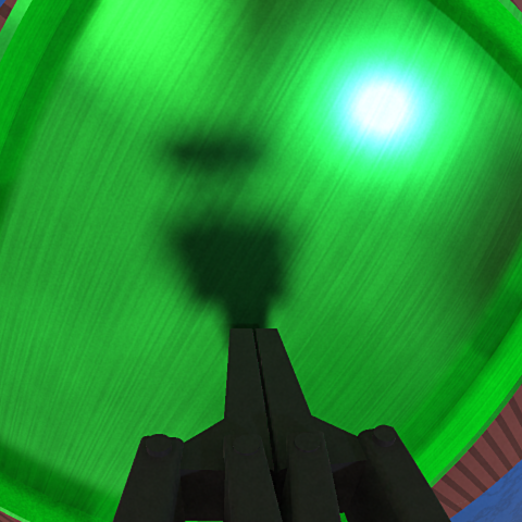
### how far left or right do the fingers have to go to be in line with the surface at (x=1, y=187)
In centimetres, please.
Left: 8 cm

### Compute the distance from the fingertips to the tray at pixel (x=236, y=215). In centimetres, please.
4 cm

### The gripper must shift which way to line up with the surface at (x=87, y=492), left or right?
Left

